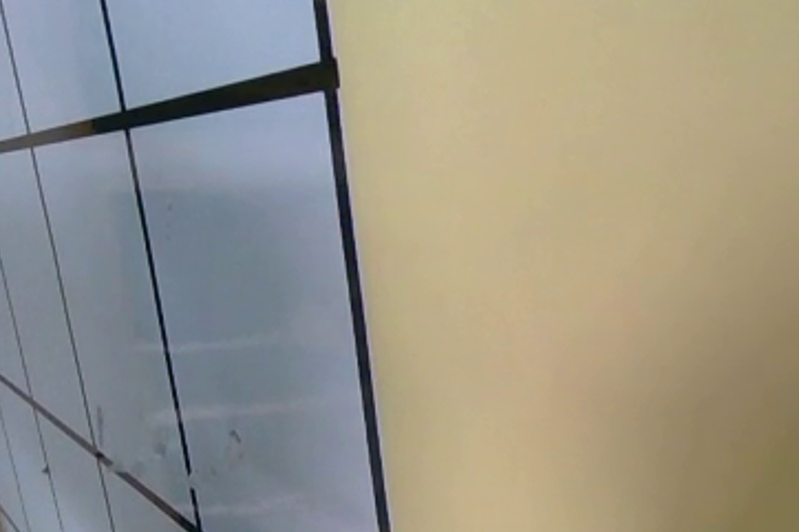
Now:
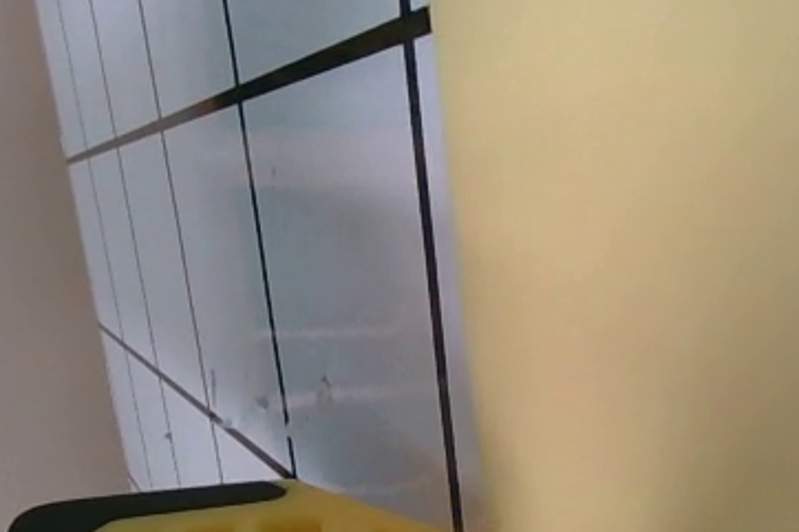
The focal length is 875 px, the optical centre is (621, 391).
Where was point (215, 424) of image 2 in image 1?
[103, 466]
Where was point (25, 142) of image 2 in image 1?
out of view
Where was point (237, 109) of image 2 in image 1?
[123, 134]
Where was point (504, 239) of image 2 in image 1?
[445, 309]
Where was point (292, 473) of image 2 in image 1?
[196, 526]
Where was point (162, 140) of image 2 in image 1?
[32, 156]
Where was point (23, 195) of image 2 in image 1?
out of view
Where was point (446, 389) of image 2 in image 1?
[377, 454]
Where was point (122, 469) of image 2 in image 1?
out of view
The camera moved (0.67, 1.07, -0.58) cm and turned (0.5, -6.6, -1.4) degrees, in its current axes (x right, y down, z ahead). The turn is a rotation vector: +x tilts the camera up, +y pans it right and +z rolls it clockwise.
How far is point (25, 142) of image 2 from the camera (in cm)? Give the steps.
Match in image 1: out of view, so can't triangulate
Depth: about 54.2 cm
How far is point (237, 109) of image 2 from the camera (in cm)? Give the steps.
Match in image 1: (123, 134)
Lens distortion: small
Corrected for the turn = (123, 134) rotated by (-0.5, 6.6, 1.4) degrees = (256, 146)
Disparity in y = 146 - 109 = 37 px
Pixels from centre = 146 - 391 = -245 px
Depth = (focal length * move down - pixels from centre * move ahead) / disparity = (875 * 1.07 - (-245) * (-0.58)) / 37 = (936.25 - 142.1) / 37 = 794.15 / 37 = 21.5 cm
